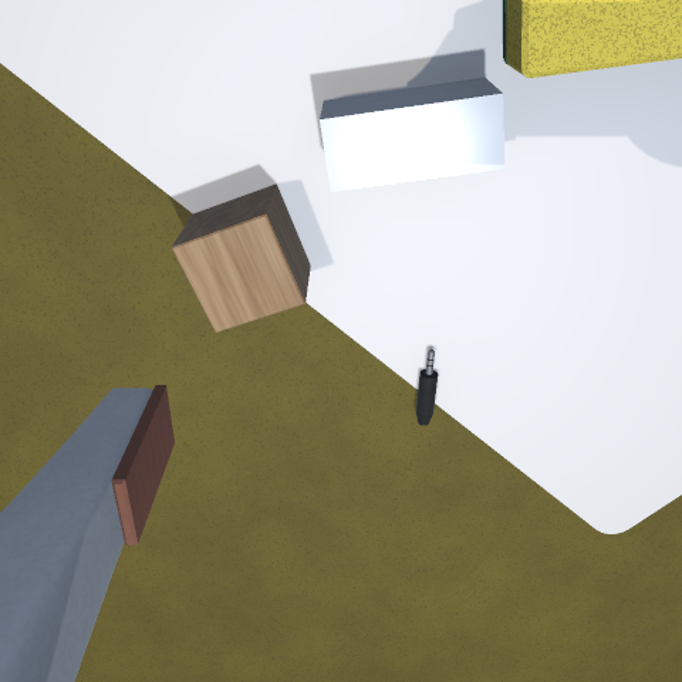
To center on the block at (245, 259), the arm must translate left.
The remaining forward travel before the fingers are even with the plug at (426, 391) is 20.4 cm.
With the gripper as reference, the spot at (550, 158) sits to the right.
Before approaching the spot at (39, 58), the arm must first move 14.8 cm to the left and 3.1 cm up.
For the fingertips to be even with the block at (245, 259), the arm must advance 17.0 cm.
